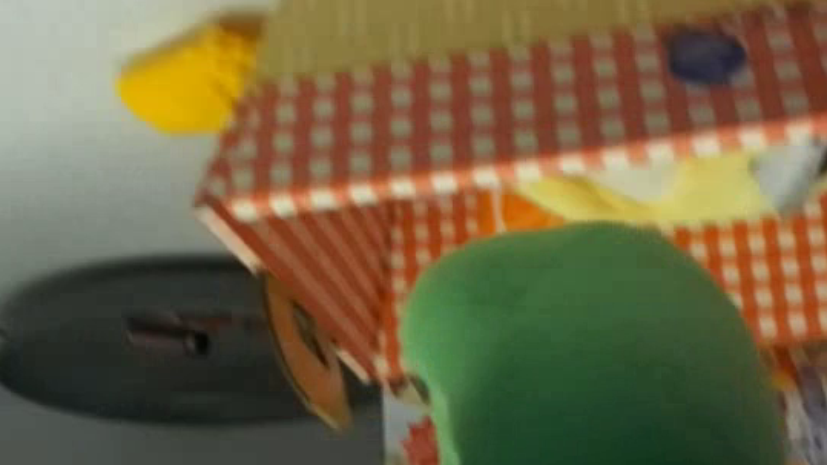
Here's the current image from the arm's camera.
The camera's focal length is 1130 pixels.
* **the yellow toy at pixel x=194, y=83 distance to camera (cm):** 39.6
